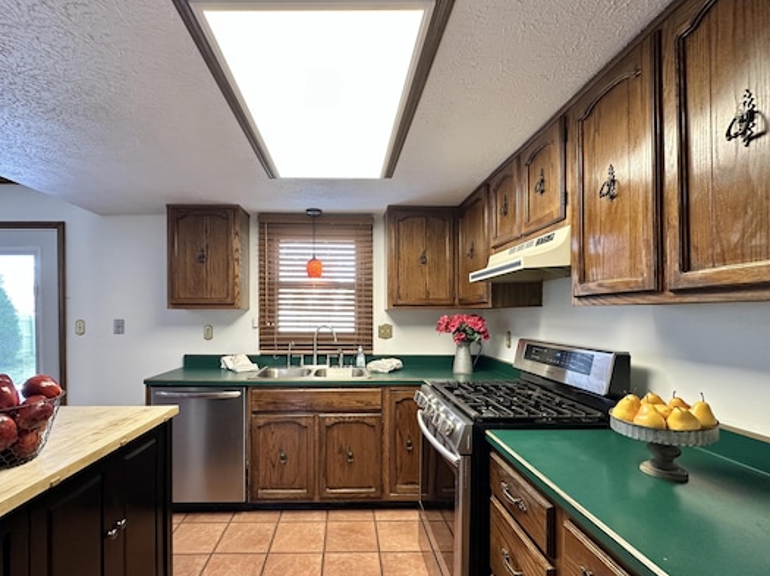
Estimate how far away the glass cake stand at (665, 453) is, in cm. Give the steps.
Edge pixels: (610, 427), (719, 437)
Real span ≈ 28.8 cm
Apparent span = √((719 - 610)² + (437 - 427)²) = 109 px
Focal length ≈ 390 px
Distance from the camera = focal length · real span / apparent span = 390 · 28.8 / 109 = 103.0 cm
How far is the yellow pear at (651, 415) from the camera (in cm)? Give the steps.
Edge pixels: (632, 422), (666, 422)
Real span ≈ 8.7 cm
Apparent span = 666 - 632 = 34 px
Distance from the camera = focal length · real span / apparent span = 390 · 8.7 / 34 = 99.8 cm
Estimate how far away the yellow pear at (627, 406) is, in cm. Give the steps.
Edge pixels: (633, 393), (620, 420)
Real span ≈ 8.1 cm
Apparent span = √((633 - 620)² + (420 - 393)²) = 30 px
Distance from the camera = focal length · real span / apparent span = 390 · 8.1 / 30 = 105.3 cm
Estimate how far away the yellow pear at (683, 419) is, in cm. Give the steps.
Edge pixels: (666, 421), (700, 421)
Real span ≈ 8.6 cm
Apparent span = 700 - 666 = 34 px
Distance from the camera = focal length · real span / apparent span = 390 · 8.6 / 34 = 98.6 cm
